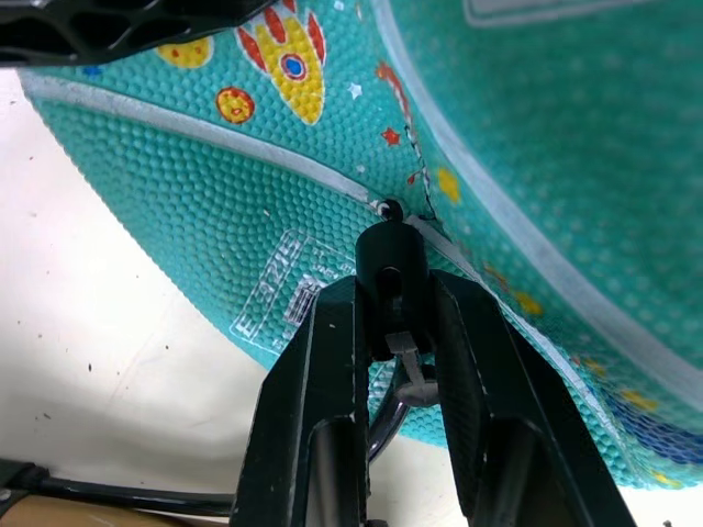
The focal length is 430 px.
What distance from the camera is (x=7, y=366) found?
18.8 cm

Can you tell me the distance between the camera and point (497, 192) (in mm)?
58

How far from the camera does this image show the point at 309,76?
9.5 cm

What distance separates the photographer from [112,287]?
0.606ft

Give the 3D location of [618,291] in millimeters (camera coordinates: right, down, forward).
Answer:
(33, 4, 53)

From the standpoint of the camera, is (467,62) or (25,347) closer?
(467,62)

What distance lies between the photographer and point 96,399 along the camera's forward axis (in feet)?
0.61

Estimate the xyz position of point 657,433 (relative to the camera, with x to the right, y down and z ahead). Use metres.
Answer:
(0.049, 0.028, 0.068)

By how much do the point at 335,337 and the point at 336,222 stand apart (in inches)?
1.80

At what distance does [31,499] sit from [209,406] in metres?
0.09

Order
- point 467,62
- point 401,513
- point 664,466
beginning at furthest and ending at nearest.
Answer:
point 401,513 → point 664,466 → point 467,62

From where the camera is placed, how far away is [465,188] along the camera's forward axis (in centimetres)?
6.2

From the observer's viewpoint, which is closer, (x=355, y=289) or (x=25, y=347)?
(x=355, y=289)

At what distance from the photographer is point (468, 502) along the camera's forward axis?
0.07 m

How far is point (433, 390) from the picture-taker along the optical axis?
0.320 feet

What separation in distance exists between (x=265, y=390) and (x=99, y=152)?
6.9 centimetres

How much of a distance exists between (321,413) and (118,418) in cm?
16.5
